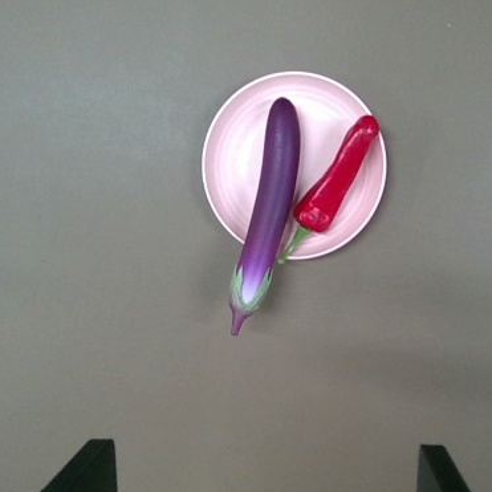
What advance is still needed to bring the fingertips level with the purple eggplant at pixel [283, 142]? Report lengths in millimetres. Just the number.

379

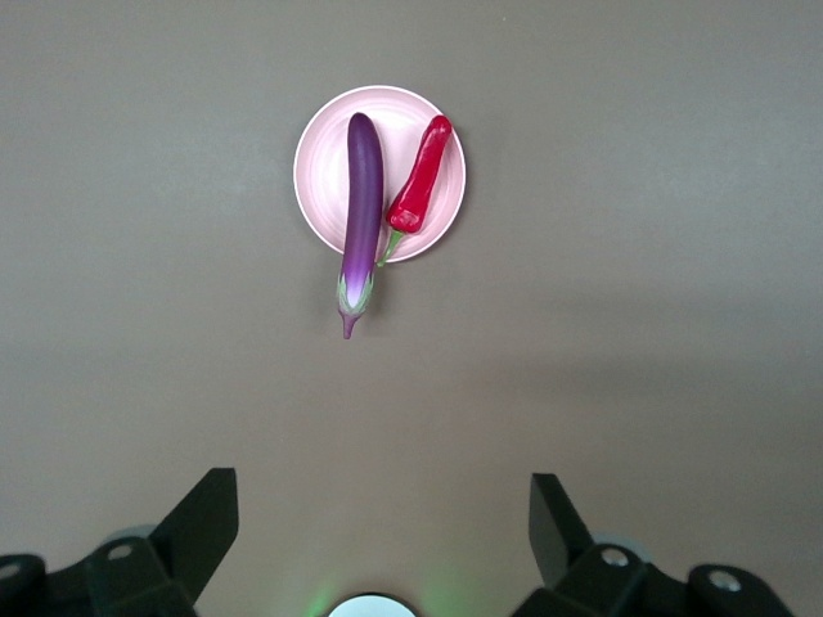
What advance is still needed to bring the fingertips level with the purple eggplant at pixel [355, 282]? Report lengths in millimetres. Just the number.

388

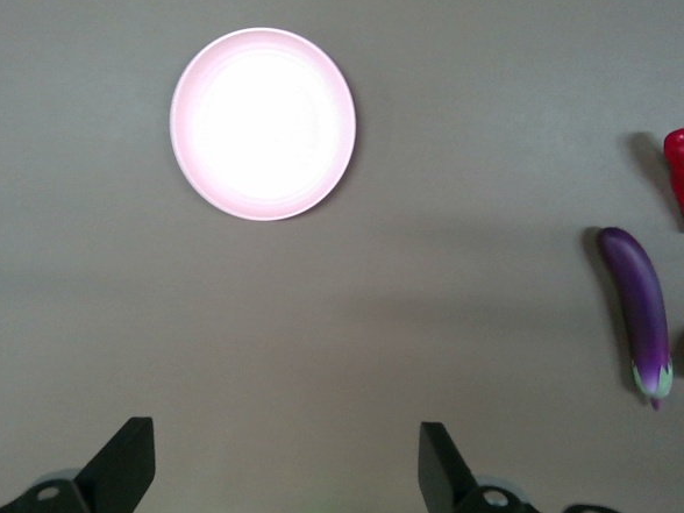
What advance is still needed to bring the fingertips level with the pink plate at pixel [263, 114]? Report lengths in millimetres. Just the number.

348

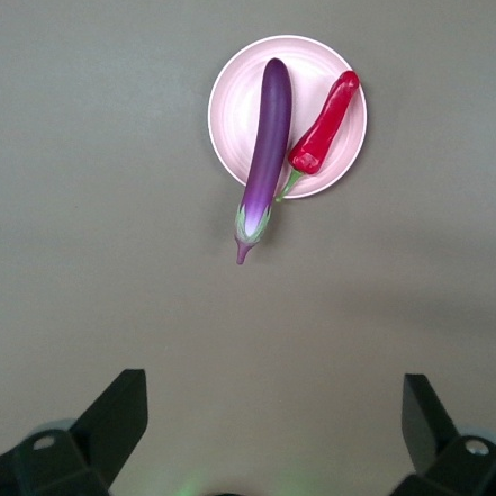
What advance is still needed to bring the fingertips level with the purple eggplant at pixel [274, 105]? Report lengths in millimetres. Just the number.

371

